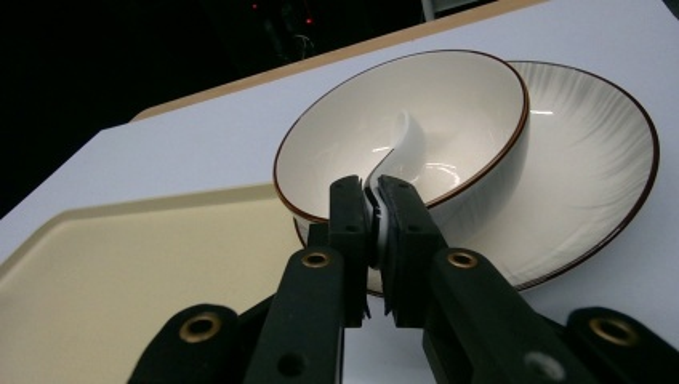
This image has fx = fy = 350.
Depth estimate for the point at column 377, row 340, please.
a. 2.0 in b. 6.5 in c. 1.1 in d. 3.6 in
b.

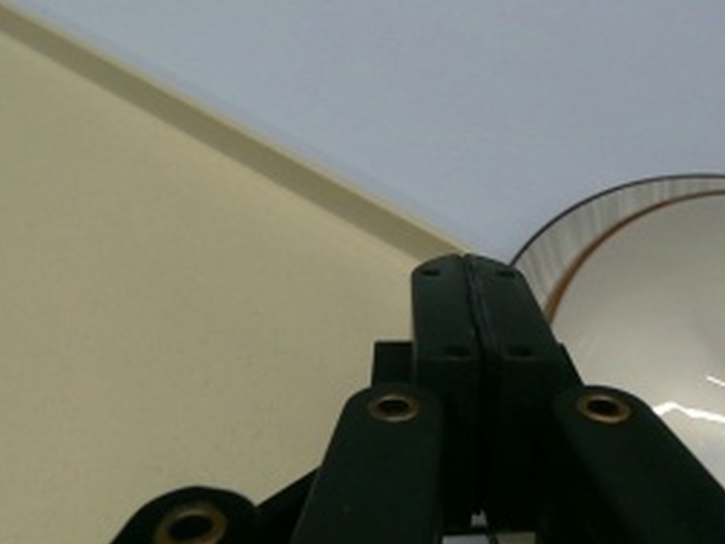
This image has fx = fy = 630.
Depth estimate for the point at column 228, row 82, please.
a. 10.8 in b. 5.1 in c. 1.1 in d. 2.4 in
a.

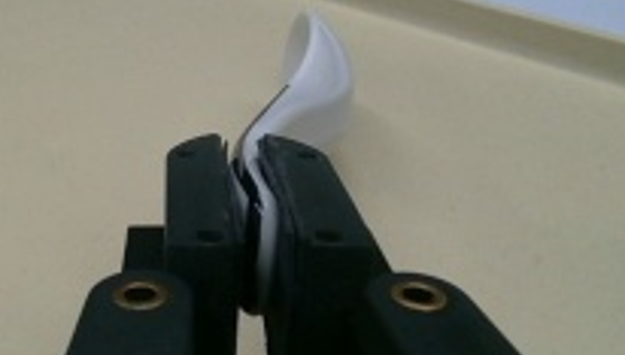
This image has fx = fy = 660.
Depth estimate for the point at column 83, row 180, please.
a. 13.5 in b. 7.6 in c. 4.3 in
b.

